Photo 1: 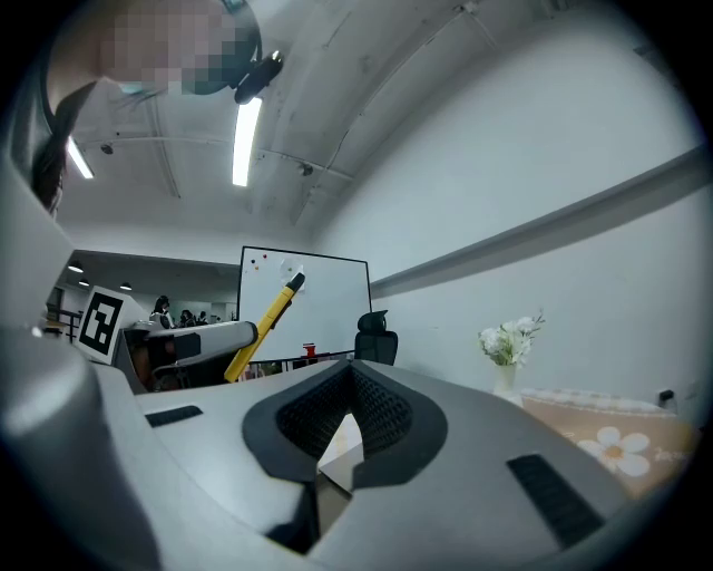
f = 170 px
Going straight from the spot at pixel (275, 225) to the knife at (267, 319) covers 3.5 m.
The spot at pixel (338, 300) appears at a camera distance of 1.5 m.
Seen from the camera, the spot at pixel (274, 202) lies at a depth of 2.9 m.
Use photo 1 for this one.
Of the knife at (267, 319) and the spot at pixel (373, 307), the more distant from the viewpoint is the spot at pixel (373, 307).
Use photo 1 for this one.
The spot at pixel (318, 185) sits 2.3 m from the camera.
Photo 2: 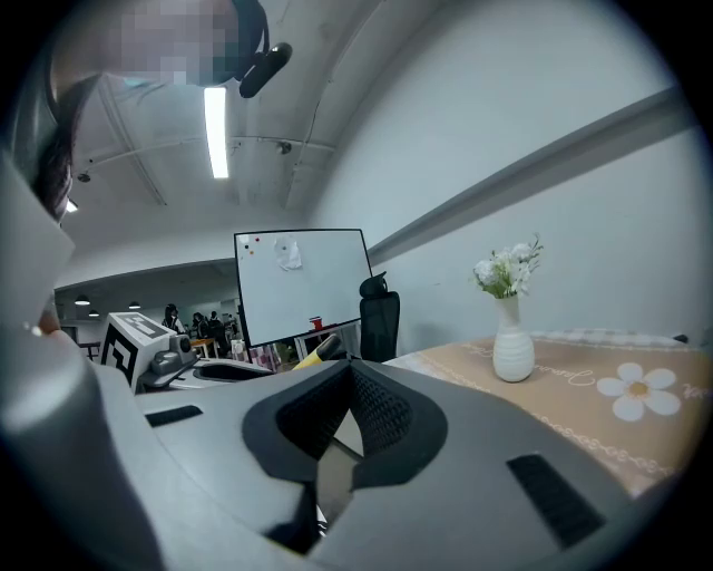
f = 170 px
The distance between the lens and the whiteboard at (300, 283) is 1.3 m.
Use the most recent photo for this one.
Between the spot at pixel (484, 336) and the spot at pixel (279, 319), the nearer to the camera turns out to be the spot at pixel (484, 336).
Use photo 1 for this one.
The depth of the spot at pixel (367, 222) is 1.9 m.
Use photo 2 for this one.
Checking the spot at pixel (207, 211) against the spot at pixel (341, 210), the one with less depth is the spot at pixel (341, 210).
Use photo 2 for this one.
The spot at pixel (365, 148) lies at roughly 1.5 m from the camera.
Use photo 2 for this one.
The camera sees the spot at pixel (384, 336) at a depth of 1.1 m.
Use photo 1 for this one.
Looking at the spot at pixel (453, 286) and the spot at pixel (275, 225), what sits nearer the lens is the spot at pixel (453, 286).
